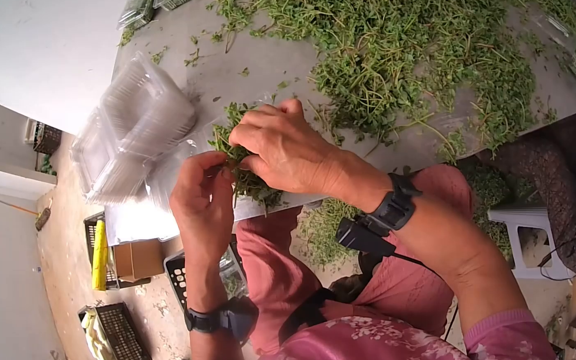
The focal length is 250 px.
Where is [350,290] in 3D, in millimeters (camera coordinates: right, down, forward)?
(161, 294, 612)

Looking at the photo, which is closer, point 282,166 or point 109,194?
point 282,166

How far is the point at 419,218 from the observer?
0.236 m

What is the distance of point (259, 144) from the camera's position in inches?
9.62

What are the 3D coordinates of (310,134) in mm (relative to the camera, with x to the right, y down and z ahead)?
(23, -47, 258)

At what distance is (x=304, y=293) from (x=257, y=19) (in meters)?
0.563

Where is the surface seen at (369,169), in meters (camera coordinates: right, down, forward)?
(0.084, -0.011, 0.250)

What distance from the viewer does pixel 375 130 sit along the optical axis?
327 mm

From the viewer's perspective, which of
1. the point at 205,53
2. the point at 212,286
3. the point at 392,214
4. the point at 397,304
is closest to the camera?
the point at 392,214

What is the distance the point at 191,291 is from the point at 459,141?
1.327 ft

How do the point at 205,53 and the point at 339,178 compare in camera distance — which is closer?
the point at 339,178

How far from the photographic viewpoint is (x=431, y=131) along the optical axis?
12.12 inches

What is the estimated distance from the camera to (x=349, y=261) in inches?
41.41

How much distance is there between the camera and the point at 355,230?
26.4 cm

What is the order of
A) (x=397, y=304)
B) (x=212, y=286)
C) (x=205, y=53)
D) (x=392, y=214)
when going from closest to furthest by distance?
(x=392, y=214), (x=212, y=286), (x=397, y=304), (x=205, y=53)

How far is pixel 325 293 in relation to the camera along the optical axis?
1.628ft

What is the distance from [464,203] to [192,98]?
1.545 ft

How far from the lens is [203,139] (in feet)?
1.153

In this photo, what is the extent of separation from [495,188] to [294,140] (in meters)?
1.133

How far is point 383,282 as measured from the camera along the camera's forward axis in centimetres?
36.4

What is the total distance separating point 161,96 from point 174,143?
91 mm

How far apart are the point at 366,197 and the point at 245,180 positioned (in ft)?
0.520
